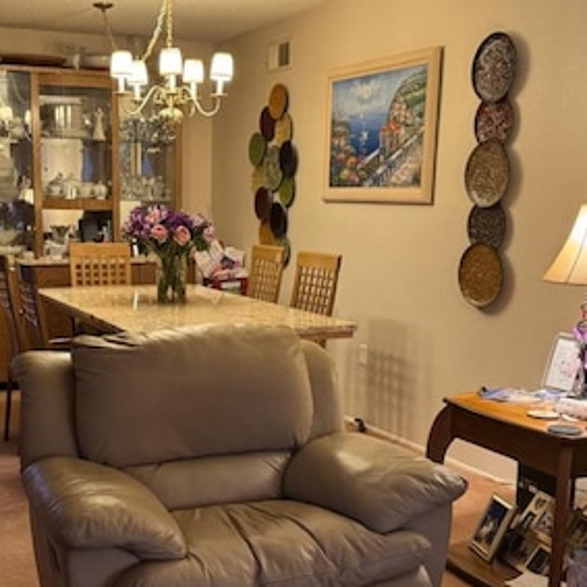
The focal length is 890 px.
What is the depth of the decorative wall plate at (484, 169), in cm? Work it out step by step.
Edges: (488, 140), (488, 207)
True span ≈ 30.4 cm
Apparent span = 207 - 140 = 67 px
Distance = focal length · true span / apparent span = 890 · 30.4 / 67 = 403.8 cm
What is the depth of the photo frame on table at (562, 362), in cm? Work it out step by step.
Edges: (570, 333), (559, 392)
True span ≈ 22.6 cm
Apparent span = √((570 - 559)² + (392 - 333)²) = 60 px
Distance = focal length · true span / apparent span = 890 · 22.6 / 60 = 335.2 cm
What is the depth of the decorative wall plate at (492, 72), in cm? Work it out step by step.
Edges: (498, 31), (490, 103)
True span ≈ 32.7 cm
Apparent span = √((498 - 490)² + (103 - 31)²) = 72 px
Distance = focal length · true span / apparent span = 890 · 32.7 / 72 = 404.2 cm
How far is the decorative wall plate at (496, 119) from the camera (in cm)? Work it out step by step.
Edges: (503, 101), (503, 142)
True span ≈ 18.7 cm
Apparent span = 142 - 101 = 41 px
Distance = focal length · true span / apparent span = 890 · 18.7 / 41 = 405.9 cm
